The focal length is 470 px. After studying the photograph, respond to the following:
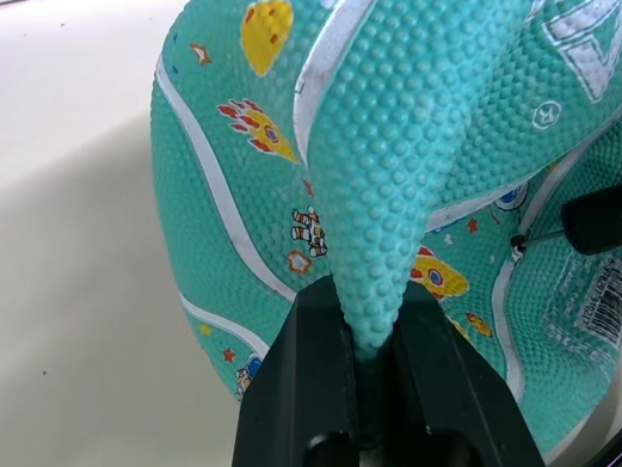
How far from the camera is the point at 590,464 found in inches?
7.27

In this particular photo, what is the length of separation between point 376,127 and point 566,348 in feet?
0.364

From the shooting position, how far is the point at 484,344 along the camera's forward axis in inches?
5.13

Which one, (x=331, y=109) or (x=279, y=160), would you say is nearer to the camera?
(x=331, y=109)

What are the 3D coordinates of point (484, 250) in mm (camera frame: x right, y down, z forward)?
(57, 6, 154)

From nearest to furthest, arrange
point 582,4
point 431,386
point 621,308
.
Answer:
point 431,386 → point 582,4 → point 621,308

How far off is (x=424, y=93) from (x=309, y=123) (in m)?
0.018

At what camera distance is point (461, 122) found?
0.072m

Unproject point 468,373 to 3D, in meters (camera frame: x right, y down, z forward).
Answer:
(0.021, 0.019, 0.063)

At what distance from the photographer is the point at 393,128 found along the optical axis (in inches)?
2.65

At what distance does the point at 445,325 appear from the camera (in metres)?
0.071

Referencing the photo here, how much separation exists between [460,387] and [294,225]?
0.065 metres

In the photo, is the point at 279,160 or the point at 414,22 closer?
the point at 414,22

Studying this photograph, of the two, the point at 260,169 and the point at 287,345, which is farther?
the point at 260,169

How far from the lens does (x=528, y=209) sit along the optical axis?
6.15 inches

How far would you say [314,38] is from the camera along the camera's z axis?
7.6 cm

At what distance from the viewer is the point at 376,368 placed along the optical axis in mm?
71

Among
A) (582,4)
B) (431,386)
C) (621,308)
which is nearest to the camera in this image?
(431,386)

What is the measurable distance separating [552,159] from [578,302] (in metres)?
0.062

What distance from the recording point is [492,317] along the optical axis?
5.55 inches

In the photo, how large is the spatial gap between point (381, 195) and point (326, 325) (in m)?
0.020

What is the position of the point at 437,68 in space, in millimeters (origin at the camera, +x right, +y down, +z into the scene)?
(18, -24, 69)

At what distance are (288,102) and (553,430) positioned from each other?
117 millimetres
